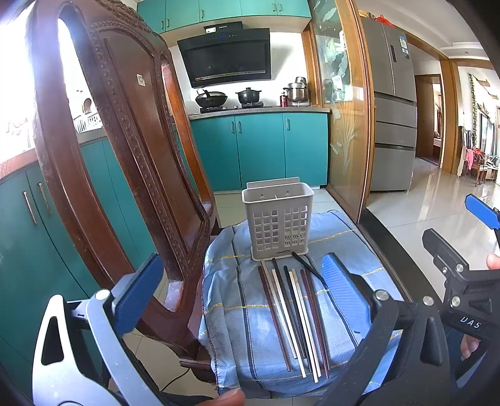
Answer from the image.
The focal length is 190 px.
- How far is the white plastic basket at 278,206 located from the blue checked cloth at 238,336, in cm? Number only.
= 25.1
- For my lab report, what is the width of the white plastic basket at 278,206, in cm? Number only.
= 13.2
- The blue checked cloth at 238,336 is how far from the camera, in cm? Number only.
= 25.8
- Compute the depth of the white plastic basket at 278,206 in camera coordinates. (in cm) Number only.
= 37.0
